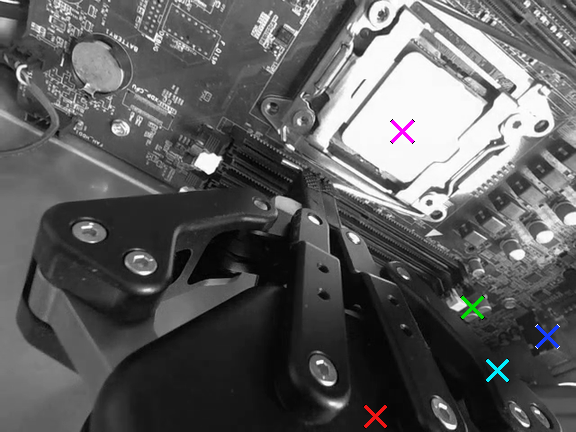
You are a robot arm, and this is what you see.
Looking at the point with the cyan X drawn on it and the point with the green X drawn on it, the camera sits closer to the point with the cyan X drawn on it.
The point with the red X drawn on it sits 66 mm from the camera.
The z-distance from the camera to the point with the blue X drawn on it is 197 mm.
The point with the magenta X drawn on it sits 142 mm from the camera.
